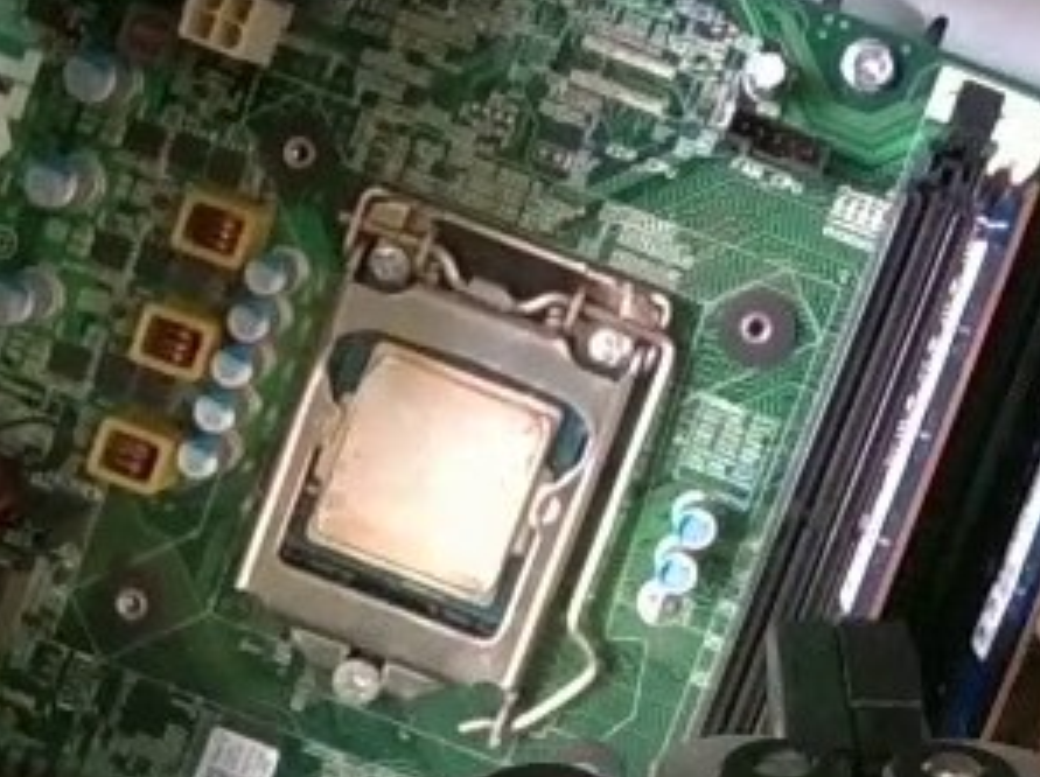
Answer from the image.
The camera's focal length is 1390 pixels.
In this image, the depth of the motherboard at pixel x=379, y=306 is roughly 21 cm.
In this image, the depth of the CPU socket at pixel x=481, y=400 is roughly 21 cm.
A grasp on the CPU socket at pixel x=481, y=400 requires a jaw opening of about 5 cm.
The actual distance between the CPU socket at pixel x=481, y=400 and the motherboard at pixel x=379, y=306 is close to 2 cm.
